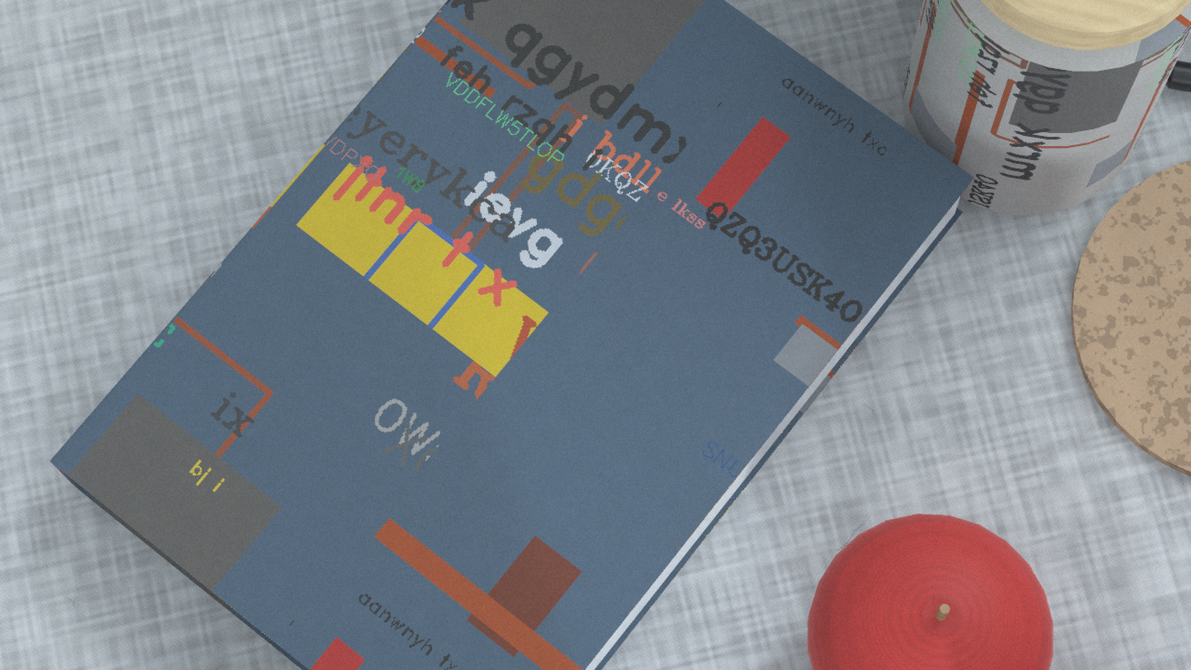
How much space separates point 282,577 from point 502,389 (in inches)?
3.11

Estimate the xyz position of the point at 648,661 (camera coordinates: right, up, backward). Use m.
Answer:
(0.015, -0.091, -0.726)

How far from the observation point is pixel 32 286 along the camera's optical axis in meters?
0.762

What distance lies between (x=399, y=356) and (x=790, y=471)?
0.116 meters

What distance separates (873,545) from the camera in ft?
2.243

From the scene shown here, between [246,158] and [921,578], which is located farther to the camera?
[246,158]

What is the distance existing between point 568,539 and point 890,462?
100 millimetres

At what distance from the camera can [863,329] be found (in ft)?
2.463

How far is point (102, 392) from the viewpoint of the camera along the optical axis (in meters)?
0.753

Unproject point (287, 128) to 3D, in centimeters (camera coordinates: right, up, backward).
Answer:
(-9.1, 6.1, -77.4)

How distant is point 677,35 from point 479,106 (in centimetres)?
6.0

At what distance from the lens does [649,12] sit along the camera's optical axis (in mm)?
749

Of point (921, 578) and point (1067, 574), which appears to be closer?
point (921, 578)

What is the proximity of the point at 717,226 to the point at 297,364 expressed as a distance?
12.3 centimetres

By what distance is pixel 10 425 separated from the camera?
0.751 m

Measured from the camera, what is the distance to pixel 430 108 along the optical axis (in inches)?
29.22

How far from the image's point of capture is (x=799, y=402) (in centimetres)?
73.4

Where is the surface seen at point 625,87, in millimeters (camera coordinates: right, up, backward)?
(9, 71, -742)

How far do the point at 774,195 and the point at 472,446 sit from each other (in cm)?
11.1

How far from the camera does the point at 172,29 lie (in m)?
0.784
